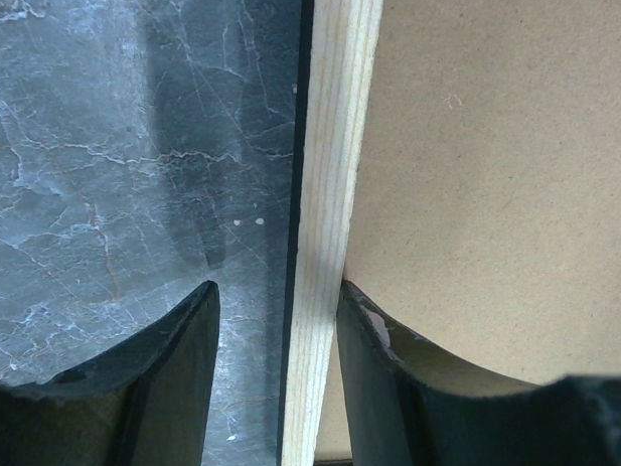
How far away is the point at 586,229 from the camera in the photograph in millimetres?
159

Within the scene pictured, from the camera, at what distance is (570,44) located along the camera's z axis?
12.2cm

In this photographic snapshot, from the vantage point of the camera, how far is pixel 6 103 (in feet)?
0.360

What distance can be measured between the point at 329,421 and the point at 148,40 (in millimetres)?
177

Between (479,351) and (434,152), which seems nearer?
(434,152)

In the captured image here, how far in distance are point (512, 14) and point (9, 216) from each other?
0.155 metres

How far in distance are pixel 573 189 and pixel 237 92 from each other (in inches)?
4.48

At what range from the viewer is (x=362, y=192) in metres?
0.141

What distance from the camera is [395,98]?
12.4 centimetres

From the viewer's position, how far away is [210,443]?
0.709ft

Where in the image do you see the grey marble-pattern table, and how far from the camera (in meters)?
(49, 175), 0.123 meters

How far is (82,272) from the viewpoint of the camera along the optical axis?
145 millimetres

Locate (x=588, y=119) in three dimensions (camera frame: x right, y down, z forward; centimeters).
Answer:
(8.3, -3.4, 13.5)

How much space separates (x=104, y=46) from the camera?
0.106 meters

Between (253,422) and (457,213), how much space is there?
139 millimetres

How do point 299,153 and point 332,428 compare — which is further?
point 332,428

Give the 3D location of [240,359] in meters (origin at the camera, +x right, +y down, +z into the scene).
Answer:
(-0.030, 0.053, 0.181)

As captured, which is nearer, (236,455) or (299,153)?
(299,153)
